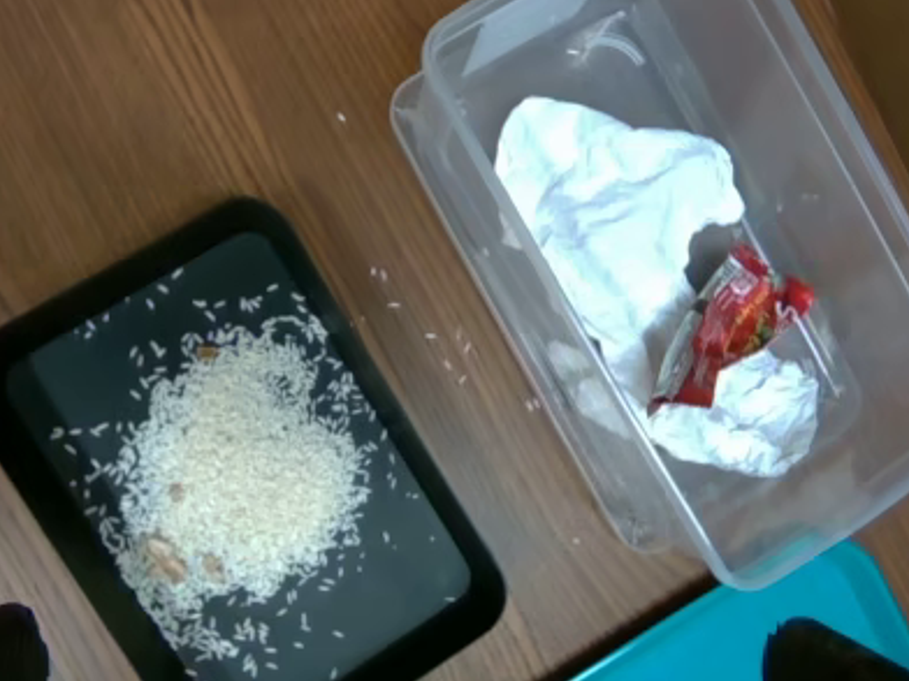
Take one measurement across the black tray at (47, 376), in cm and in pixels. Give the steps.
True span: about 20.1 cm
Edges: (81, 588), (388, 389)
Span in the image = sqrt((388 - 81)^2 + (588 - 389)^2) = 366 px
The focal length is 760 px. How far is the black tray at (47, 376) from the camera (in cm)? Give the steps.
Distance = focal length * true span / span in the image = 760 * 20.1 / 366 = 41.7 cm
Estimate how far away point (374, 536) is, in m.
0.437
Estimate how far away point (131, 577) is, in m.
0.413
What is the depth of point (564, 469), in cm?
46.0
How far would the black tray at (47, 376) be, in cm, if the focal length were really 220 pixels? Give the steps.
Distance = focal length * true span / span in the image = 220 * 20.1 / 366 = 12.1 cm
